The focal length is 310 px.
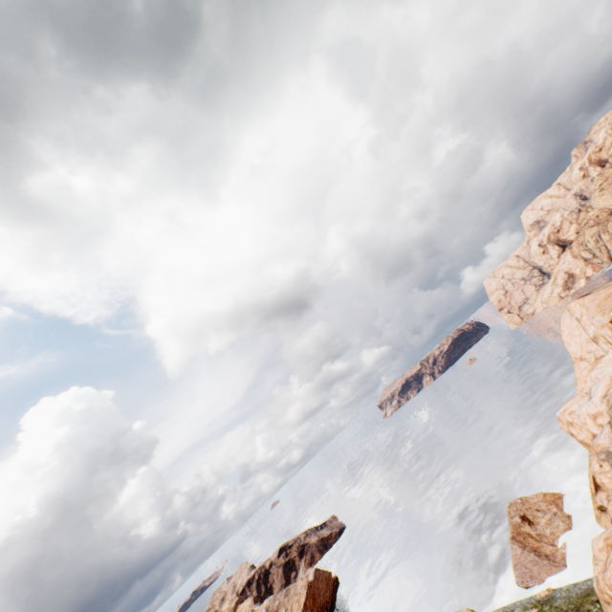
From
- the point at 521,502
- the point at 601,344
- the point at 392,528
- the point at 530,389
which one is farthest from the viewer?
the point at 530,389

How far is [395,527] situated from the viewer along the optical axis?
7281 centimetres

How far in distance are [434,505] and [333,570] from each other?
34341mm

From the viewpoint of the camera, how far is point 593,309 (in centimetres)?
3102

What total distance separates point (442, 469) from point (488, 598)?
43.9m

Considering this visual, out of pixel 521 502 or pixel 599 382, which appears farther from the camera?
pixel 521 502

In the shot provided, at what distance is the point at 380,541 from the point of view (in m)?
72.6

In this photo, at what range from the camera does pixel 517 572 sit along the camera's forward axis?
36969 millimetres

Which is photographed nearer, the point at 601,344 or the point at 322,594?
the point at 601,344

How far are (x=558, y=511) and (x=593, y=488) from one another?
7736mm

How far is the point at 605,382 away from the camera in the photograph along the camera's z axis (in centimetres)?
1552

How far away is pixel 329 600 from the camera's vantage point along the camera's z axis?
62.8 m

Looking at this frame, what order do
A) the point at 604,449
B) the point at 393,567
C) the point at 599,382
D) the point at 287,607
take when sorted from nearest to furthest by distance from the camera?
the point at 604,449 → the point at 599,382 → the point at 393,567 → the point at 287,607

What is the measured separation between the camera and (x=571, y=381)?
67.5 metres

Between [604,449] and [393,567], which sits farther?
[393,567]

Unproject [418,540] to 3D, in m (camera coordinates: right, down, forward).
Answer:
(22.28, 46.56, 60.69)

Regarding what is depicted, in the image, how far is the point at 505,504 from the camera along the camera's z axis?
1980 inches

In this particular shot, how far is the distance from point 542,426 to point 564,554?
102 feet

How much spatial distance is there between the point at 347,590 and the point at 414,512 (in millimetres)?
21711

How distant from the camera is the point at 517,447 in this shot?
202 ft

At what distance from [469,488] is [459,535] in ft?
41.9

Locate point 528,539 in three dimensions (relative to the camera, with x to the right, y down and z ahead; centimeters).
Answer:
(2852, 2999, 3925)

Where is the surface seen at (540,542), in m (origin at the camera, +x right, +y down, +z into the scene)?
(29.37, 29.61, 38.28)
